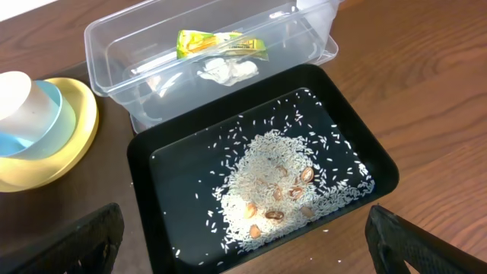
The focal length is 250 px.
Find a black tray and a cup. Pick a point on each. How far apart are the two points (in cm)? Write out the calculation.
Black tray: pixel (173, 158), depth ≈ 32.8 cm
Cup: pixel (29, 109), depth ≈ 29.4 cm
Offset in the image plane ≈ 17.5 cm
Depth offset = 32.8 - 29.4 = 3.4 cm
Distance = sqrt(offset in the image plane^2 + depth offset^2) = sqrt(17.5^2 + 3.4^2) = 17.8 cm
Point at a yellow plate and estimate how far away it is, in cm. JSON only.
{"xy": [26, 174], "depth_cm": 33.8}
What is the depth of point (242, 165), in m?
0.311
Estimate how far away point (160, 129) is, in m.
0.320
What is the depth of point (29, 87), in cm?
29.4
